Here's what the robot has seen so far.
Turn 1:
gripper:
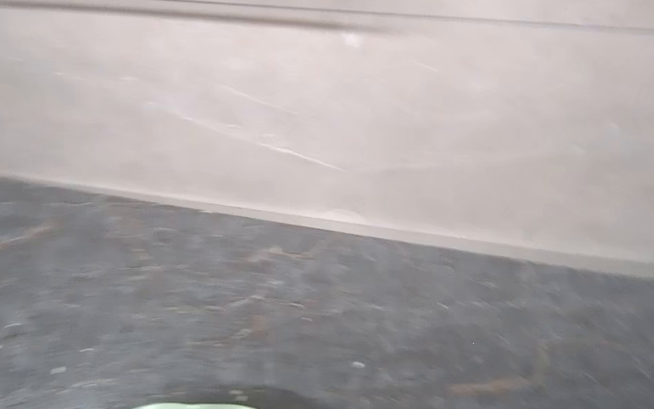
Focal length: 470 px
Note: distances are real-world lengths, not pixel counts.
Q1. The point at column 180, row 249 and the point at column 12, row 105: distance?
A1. A string stretched from the point at column 180, row 249 to the point at column 12, row 105 would measure 28 cm.

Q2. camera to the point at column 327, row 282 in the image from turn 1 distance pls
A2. The camera sees the point at column 327, row 282 in the image from turn 1 at a depth of 49 cm.

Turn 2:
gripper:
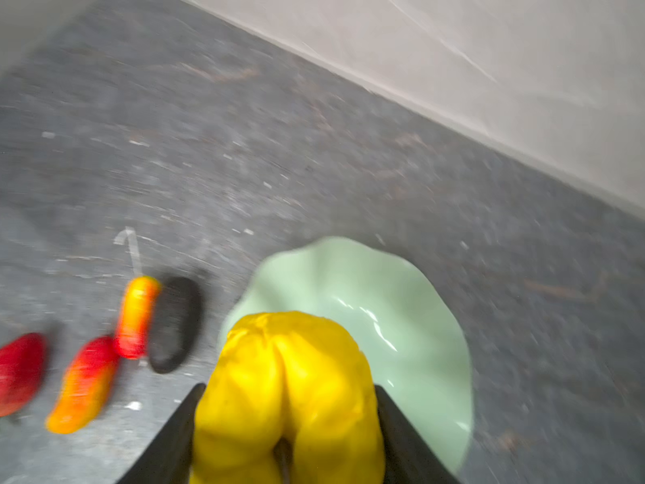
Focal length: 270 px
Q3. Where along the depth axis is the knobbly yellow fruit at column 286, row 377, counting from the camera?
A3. Along the camera's viewing axis, the knobbly yellow fruit at column 286, row 377 is 8 cm out.

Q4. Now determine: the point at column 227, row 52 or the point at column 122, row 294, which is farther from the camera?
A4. Of the point at column 227, row 52 and the point at column 122, row 294, the more remote from the camera is the point at column 227, row 52.

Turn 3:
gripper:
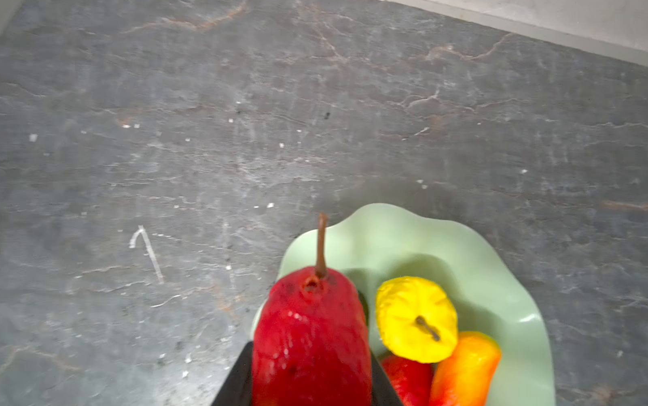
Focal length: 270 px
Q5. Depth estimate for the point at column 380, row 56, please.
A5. The camera is separated from the point at column 380, row 56 by 34 cm.

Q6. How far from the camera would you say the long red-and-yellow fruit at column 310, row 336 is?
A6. The long red-and-yellow fruit at column 310, row 336 sits 7 cm from the camera.

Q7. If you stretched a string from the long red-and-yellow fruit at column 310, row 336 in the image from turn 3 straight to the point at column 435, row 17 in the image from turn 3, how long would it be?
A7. The distance from the long red-and-yellow fruit at column 310, row 336 in the image from turn 3 to the point at column 435, row 17 in the image from turn 3 is 40 cm.

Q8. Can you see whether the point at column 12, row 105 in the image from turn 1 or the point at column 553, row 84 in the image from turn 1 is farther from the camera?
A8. Between the point at column 12, row 105 in the image from turn 1 and the point at column 553, row 84 in the image from turn 1, the more distant from the lens is the point at column 12, row 105 in the image from turn 1.

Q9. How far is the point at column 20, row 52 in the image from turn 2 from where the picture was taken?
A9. Looking through the camera, the point at column 20, row 52 in the image from turn 2 is about 39 cm away.

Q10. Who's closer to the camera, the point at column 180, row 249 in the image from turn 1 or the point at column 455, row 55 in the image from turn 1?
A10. Of the point at column 180, row 249 in the image from turn 1 and the point at column 455, row 55 in the image from turn 1, the lower depth value goes to the point at column 455, row 55 in the image from turn 1.

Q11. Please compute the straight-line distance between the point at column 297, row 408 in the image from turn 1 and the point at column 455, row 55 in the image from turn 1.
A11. The distance separating the point at column 297, row 408 in the image from turn 1 and the point at column 455, row 55 in the image from turn 1 is roughly 33 cm.

